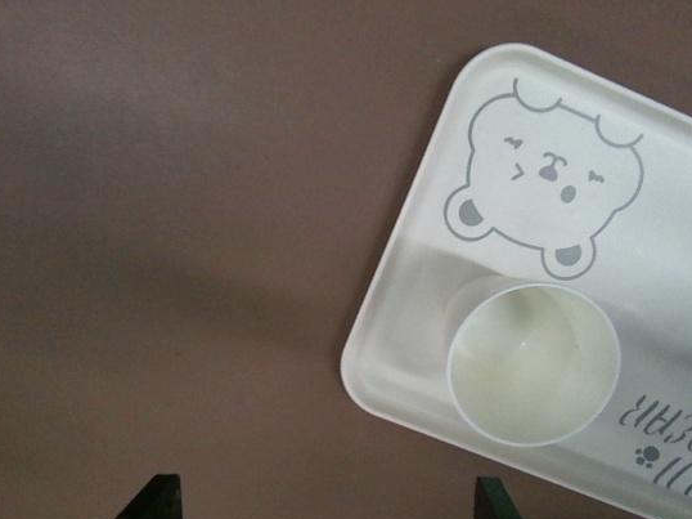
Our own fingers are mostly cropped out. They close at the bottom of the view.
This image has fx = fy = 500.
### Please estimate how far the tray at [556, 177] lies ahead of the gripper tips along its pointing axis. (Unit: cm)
12.8

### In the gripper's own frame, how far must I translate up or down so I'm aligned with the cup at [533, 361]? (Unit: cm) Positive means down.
-2.2

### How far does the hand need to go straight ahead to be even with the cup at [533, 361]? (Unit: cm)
13.9

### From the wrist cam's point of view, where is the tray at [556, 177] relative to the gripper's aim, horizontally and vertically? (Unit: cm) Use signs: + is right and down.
(+12.1, -12.9)

